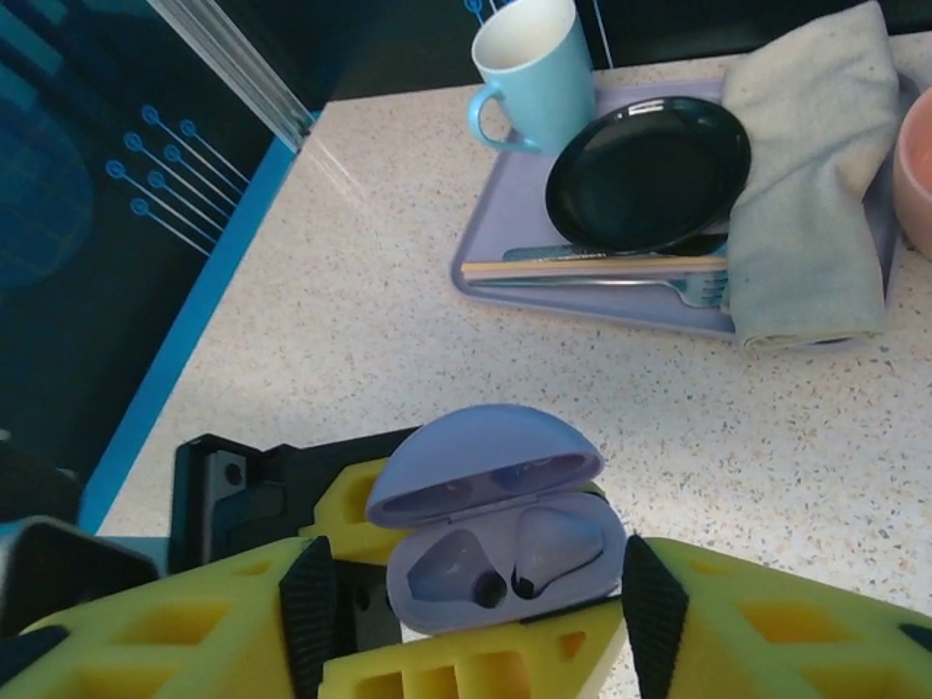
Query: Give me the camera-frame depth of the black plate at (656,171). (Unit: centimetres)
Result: The z-distance from the camera to the black plate at (656,171) is 43.3 centimetres.
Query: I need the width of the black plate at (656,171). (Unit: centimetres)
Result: The black plate at (656,171) is roughly 14.7 centimetres across.
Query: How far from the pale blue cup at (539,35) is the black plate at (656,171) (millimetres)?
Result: Taking depth into account, the black plate at (656,171) and the pale blue cup at (539,35) are 144 millimetres apart.
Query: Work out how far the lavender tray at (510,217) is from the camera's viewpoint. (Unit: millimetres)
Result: From where the picture was taken, the lavender tray at (510,217) is about 487 millimetres away.
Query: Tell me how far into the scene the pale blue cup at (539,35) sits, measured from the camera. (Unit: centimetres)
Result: From where the picture was taken, the pale blue cup at (539,35) is about 45.1 centimetres away.
